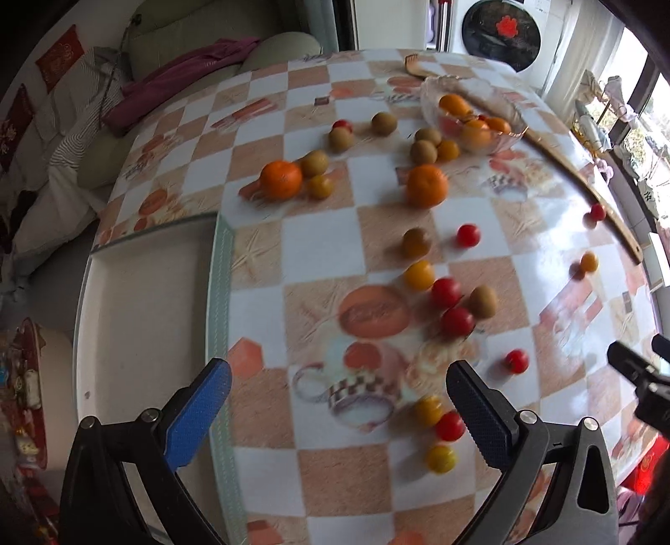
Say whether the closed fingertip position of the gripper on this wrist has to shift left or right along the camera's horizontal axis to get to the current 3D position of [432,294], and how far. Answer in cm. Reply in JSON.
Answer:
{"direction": "right", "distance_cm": 6.7}

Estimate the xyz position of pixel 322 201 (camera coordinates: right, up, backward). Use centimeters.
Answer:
(-1.4, 7.7, -22.3)

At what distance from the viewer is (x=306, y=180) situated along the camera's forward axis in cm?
23.1

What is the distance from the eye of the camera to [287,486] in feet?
0.487

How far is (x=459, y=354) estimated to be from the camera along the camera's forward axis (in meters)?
0.169

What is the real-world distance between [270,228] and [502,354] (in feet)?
0.720

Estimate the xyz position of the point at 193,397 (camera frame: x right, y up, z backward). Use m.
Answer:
(-0.051, -0.039, -0.075)

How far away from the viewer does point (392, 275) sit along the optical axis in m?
0.194

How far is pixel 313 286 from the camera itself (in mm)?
197

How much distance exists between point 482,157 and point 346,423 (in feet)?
0.948

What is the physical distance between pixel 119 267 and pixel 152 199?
96 millimetres

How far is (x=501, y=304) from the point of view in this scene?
0.176 m

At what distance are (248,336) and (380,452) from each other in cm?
13.1

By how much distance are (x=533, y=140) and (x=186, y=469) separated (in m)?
0.521

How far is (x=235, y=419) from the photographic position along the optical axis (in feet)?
0.554

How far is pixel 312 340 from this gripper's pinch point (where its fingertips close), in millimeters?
57

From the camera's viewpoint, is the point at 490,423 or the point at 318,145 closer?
the point at 490,423

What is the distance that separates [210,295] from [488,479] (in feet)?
0.827

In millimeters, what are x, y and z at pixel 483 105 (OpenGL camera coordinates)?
(190, 235, -235)

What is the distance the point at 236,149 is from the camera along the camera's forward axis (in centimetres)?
26.4

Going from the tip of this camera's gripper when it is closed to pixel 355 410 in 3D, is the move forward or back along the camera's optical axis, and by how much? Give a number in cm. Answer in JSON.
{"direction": "forward", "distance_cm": 3.4}

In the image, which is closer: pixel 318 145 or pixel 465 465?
pixel 465 465

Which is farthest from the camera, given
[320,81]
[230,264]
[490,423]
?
[320,81]

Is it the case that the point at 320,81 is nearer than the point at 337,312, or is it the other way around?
the point at 337,312

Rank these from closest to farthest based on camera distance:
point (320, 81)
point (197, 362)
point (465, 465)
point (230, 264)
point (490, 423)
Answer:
point (490, 423), point (465, 465), point (197, 362), point (230, 264), point (320, 81)

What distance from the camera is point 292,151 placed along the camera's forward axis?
25.0cm

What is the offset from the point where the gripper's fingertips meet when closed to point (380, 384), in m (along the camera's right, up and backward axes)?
(0.030, -0.033, -0.039)
